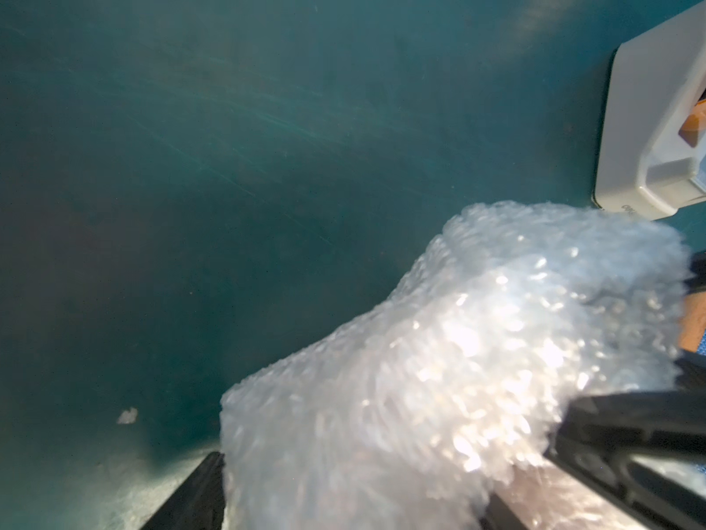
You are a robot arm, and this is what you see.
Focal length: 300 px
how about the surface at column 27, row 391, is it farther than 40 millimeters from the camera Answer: Yep
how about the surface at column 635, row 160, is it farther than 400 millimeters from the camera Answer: Nope
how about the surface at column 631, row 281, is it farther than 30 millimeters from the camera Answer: Yep
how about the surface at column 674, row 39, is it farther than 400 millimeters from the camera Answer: Nope
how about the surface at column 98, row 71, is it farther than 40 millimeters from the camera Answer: Yep
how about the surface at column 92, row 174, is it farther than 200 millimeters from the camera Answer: Nope
